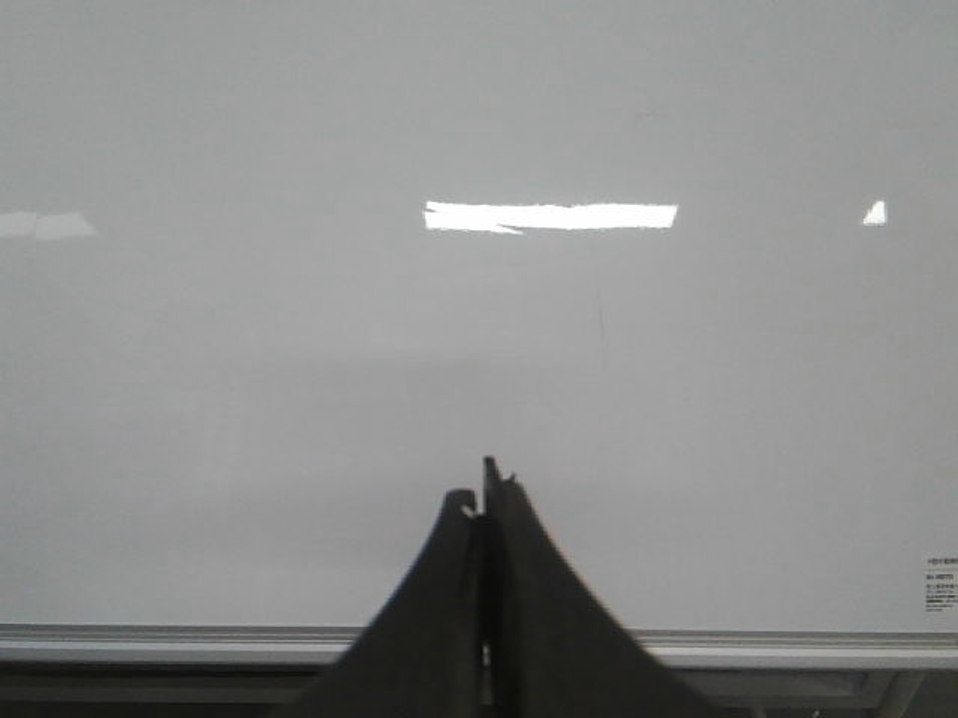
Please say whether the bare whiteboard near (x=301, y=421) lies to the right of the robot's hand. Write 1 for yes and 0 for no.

0

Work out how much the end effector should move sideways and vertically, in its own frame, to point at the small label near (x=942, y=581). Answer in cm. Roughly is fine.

right: 23 centimetres; down: 17 centimetres

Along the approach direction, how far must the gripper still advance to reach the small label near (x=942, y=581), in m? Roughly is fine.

0.21 metres

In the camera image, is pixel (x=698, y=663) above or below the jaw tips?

below

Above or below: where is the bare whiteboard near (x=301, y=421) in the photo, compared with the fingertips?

above

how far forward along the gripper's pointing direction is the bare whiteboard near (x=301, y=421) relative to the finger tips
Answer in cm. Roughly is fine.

23 centimetres

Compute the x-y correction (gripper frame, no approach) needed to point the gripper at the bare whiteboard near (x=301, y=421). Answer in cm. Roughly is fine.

left: 9 centimetres; down: 9 centimetres

